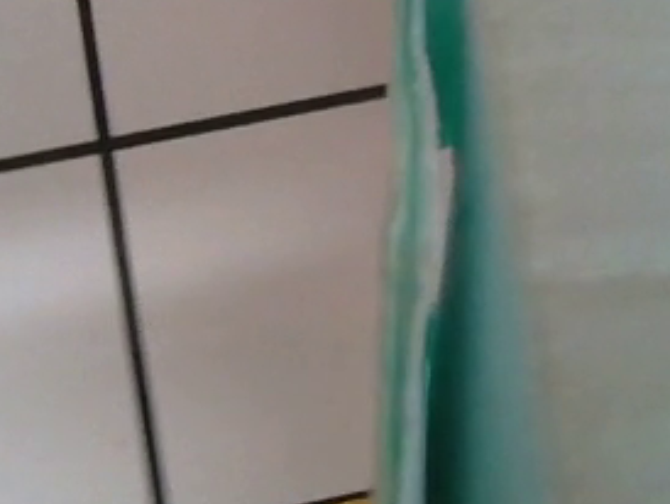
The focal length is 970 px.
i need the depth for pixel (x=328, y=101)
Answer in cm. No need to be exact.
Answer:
26 cm
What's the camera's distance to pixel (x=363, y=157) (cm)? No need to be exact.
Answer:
25 cm
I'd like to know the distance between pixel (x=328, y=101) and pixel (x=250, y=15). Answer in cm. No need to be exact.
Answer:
3 cm
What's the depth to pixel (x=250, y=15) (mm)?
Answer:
260 mm
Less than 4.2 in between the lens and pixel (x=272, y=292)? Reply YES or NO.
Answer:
NO
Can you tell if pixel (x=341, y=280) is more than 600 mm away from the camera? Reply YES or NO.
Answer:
NO
